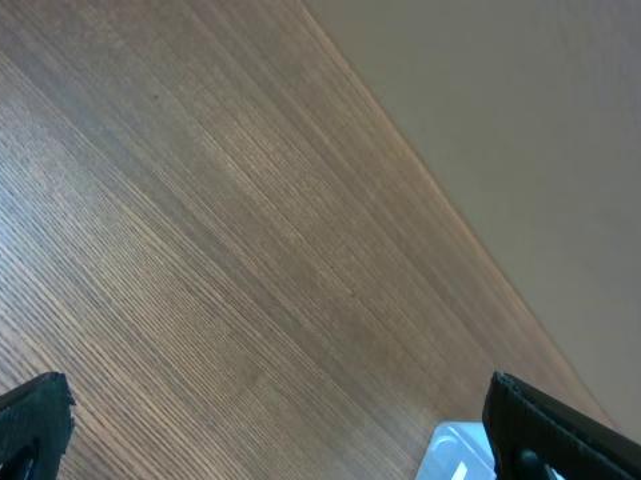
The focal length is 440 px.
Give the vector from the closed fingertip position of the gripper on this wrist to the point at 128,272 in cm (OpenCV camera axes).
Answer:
(-10.9, -1.4, 16.3)

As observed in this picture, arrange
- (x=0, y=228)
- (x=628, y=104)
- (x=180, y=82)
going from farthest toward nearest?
(x=628, y=104), (x=180, y=82), (x=0, y=228)

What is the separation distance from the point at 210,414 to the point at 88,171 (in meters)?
0.170

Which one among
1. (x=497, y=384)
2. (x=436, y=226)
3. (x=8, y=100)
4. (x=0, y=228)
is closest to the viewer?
(x=497, y=384)

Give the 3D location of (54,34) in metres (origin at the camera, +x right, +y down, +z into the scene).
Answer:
(-0.177, -0.137, 0.271)

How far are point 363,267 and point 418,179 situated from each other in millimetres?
134

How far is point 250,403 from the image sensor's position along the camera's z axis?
0.281 m

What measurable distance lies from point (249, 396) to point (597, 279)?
365 mm

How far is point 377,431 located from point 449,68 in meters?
0.318

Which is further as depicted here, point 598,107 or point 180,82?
point 598,107

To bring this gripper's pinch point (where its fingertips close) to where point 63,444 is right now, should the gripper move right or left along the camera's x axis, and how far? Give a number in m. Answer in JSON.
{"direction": "left", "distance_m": 0.046}

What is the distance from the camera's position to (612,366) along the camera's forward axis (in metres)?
0.501

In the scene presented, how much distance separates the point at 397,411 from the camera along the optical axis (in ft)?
1.160

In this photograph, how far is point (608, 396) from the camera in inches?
20.84

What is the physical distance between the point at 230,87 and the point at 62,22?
0.412 feet

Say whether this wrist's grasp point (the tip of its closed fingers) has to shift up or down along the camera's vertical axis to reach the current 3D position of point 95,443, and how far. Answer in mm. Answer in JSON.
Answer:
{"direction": "down", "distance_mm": 76}

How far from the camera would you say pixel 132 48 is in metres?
0.303

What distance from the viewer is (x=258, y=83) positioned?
366 mm

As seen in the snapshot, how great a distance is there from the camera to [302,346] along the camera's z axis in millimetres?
318

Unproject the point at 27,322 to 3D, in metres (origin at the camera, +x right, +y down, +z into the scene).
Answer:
(-0.157, 0.044, 0.218)

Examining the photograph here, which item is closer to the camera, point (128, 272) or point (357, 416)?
point (128, 272)

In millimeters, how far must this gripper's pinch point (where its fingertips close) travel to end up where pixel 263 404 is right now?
208

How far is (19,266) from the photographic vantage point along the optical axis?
223 mm

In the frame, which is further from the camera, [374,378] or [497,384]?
[374,378]

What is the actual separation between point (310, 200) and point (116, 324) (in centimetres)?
18.2

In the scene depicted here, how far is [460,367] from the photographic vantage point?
414mm

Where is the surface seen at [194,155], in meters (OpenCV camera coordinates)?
(-0.092, -0.062, 0.309)
